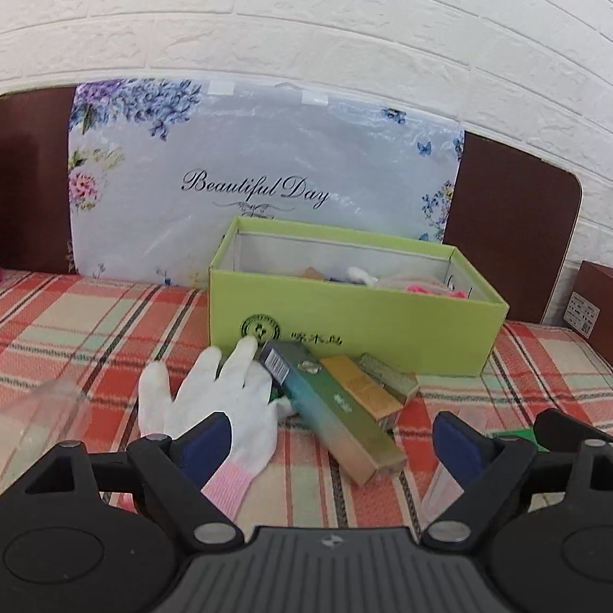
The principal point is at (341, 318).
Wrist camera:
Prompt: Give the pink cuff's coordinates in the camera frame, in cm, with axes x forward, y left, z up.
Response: (23.2, 6.8, -10.7)

